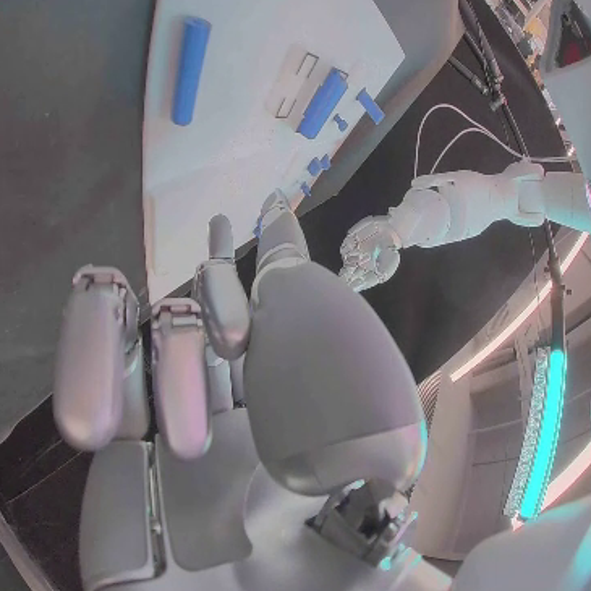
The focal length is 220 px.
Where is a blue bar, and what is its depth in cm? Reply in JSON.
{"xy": [331, 91], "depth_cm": 16.8}
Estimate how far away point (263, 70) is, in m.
0.137
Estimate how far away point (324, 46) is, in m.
0.150
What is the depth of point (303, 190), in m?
0.388
